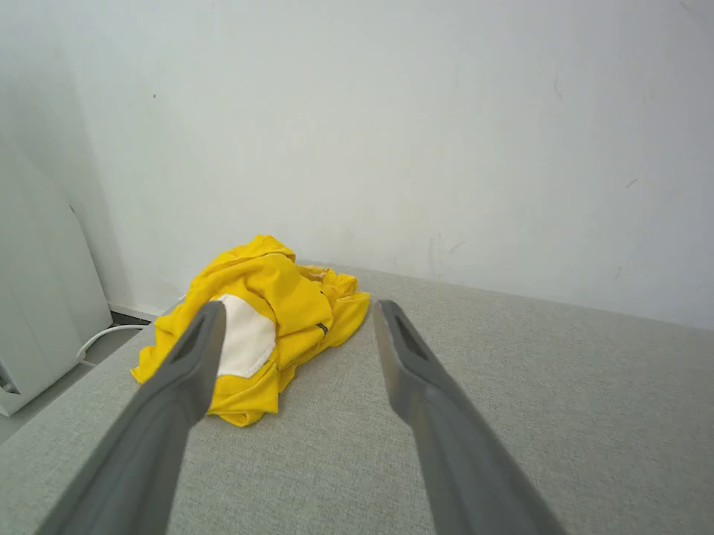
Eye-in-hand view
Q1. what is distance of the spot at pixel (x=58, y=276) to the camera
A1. 29.4 in

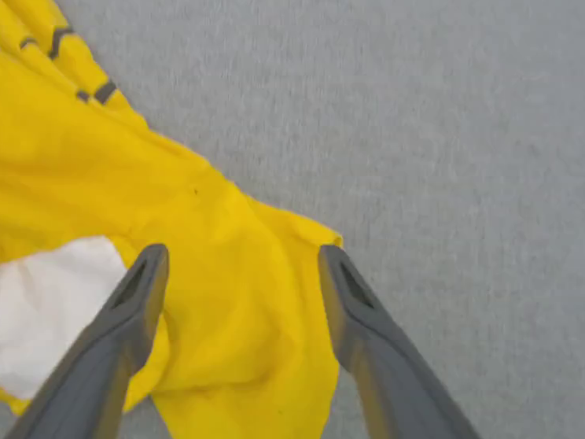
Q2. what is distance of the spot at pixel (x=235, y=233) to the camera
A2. 6.2 in

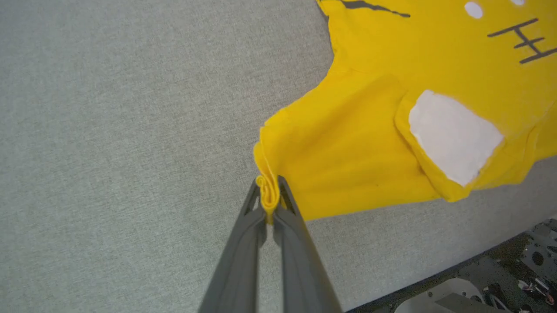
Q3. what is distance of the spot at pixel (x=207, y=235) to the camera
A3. 6.3 in

